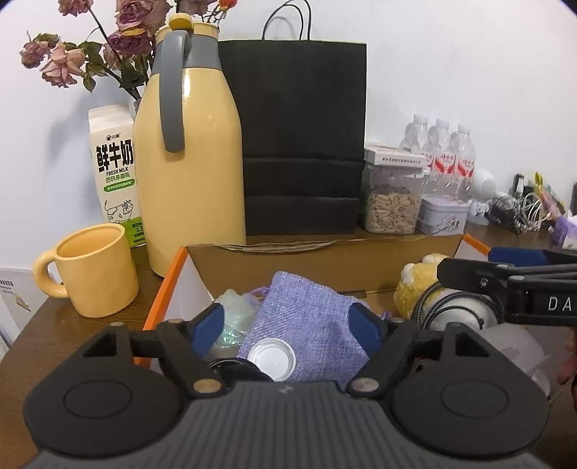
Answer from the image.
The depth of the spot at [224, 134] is 0.273 m.
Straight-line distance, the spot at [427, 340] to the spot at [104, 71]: 0.495 m.
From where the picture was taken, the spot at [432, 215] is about 0.449 m away.
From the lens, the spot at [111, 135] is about 0.311 m away.
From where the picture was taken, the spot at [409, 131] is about 0.498 m away.
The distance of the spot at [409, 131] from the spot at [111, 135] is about 0.556 m.
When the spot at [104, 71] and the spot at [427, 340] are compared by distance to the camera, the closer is the spot at [427, 340].
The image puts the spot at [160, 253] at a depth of 0.302 m.
